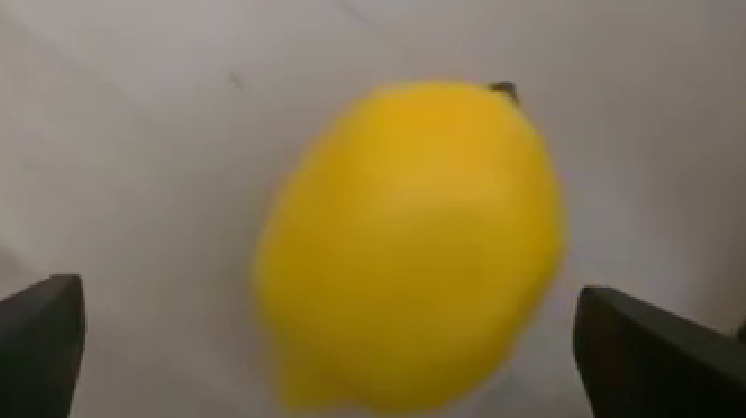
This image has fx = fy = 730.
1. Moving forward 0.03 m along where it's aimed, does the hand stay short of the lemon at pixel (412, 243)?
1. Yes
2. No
2
